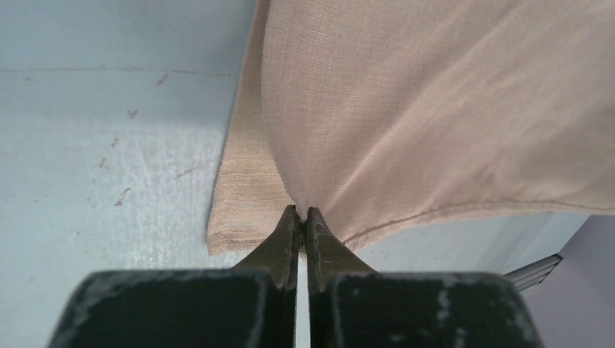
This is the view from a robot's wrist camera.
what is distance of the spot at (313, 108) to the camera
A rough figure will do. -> around 15 centimeters
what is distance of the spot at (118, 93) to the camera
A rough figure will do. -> around 12 centimeters
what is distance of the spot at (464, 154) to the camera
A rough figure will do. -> around 23 centimeters
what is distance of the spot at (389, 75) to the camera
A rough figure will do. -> around 16 centimeters
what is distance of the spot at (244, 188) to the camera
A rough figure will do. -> around 18 centimeters
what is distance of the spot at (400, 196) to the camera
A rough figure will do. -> around 22 centimeters
